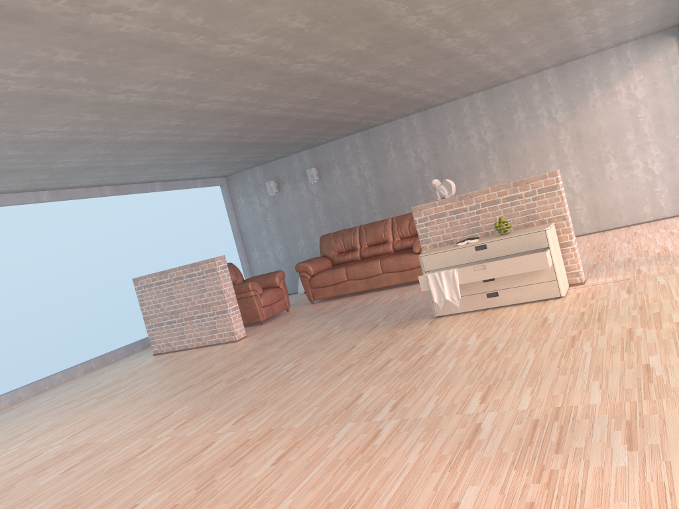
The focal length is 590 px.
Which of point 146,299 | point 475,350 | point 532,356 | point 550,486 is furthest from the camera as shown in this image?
point 146,299

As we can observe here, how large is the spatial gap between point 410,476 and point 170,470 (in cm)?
150

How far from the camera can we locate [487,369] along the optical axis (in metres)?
3.59

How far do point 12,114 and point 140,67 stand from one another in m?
1.11

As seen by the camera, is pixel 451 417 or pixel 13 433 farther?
pixel 13 433

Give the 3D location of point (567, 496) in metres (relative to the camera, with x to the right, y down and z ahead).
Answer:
(0.78, 0.82, 2.00)

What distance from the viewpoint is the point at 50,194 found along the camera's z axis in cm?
784

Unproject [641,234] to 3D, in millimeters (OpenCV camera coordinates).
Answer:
(3746, -243, 7294)

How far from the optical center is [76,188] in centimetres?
822

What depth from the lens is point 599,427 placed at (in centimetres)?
245

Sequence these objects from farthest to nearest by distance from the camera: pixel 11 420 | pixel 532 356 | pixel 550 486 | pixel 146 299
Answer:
pixel 146 299 > pixel 11 420 > pixel 532 356 > pixel 550 486

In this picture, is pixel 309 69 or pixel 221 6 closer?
pixel 221 6

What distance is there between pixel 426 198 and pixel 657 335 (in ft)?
20.8

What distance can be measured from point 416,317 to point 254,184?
6.03 m

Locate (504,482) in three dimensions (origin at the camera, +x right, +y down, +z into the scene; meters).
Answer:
(0.62, 0.85, 2.20)

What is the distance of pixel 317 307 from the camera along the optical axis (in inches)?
326

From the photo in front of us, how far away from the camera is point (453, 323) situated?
5.11 m

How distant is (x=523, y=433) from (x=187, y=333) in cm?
560

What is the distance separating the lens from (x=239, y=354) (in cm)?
623

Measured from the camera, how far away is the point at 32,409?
615cm

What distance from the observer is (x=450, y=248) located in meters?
5.31

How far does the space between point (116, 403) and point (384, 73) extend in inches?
164

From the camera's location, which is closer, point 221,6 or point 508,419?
point 508,419
